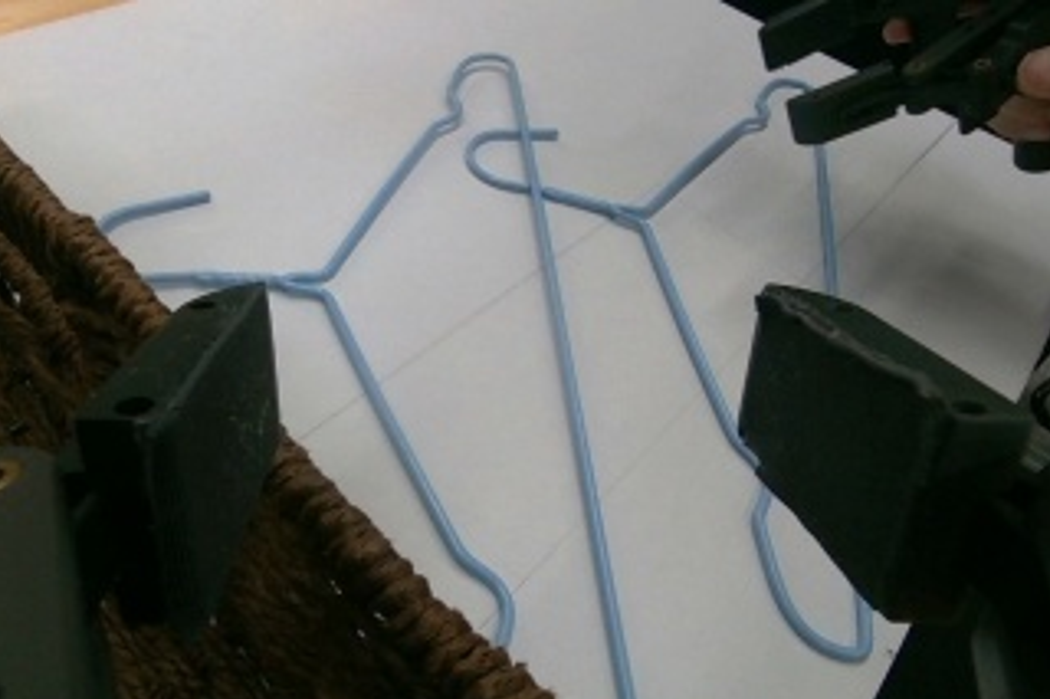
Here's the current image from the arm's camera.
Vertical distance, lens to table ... 219 millimetres
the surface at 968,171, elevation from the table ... 0 millimetres
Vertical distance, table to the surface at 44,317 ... 58 millimetres
